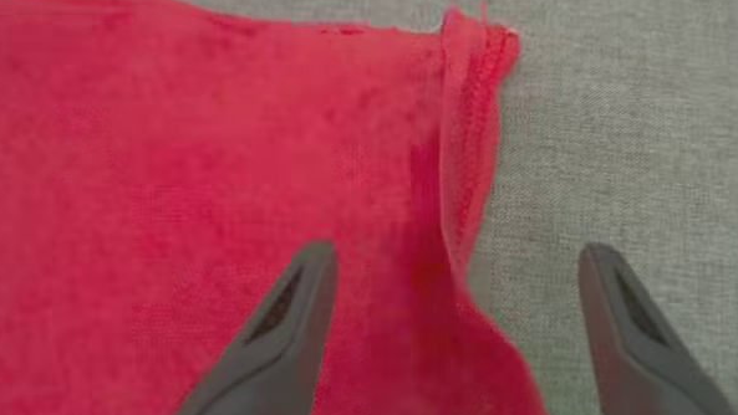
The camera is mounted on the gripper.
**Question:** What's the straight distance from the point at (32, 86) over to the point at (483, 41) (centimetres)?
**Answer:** 13.5 cm.

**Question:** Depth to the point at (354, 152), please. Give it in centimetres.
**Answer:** 17.2 cm.

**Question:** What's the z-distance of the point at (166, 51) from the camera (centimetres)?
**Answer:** 19.5 cm.

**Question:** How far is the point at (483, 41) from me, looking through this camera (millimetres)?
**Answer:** 180 mm.

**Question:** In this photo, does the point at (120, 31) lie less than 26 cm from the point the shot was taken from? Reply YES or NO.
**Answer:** YES.

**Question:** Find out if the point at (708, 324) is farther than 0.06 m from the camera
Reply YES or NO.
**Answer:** YES.

